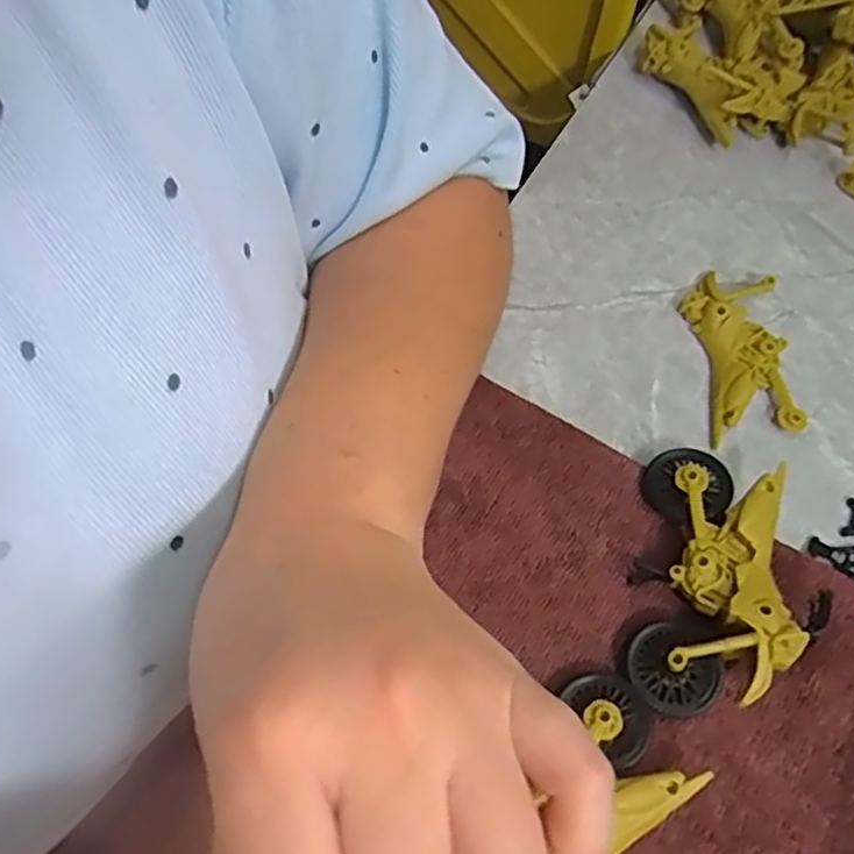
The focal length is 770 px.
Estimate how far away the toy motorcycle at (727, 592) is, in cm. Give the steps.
Edge pixels: (705, 467), (740, 705)
True span ≈ 10.2 cm
Span in the image = √((740 − 705)² + (705 − 467)²) = 241 px
Distance from the camera = focal length × true span ÷ span in the image = 770 × 10.2 ÷ 241 = 32.6 cm
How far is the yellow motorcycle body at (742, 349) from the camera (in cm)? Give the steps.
Edge pixels: (701, 274), (735, 425)
True span ≈ 8.0 cm
Span in the image = √((735 − 701)² + (425 − 274)²) = 155 px
Distance from the camera = focal length × true span ÷ span in the image = 770 × 8.0 ÷ 155 = 39.7 cm
